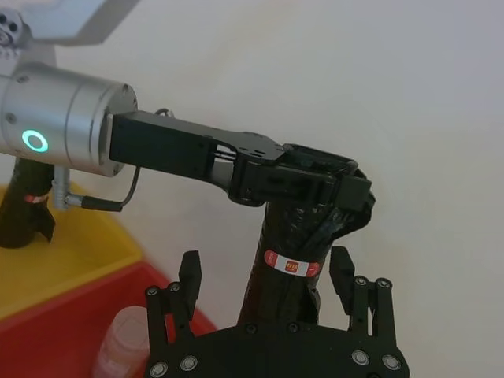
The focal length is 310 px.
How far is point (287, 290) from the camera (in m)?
0.195
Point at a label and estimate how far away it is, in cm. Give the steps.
Location: (290, 266)
Edges: (263, 258), (318, 272)
Span in the image = √((318 - 263)² + (272 - 258)²) = 57 px
Physical span ≈ 3.6 cm
Distance from the camera = focal length × physical span / span in the image = 310 × 3.6 / 57 = 19.6 cm
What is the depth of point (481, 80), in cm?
24.7
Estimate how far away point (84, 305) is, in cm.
32.7
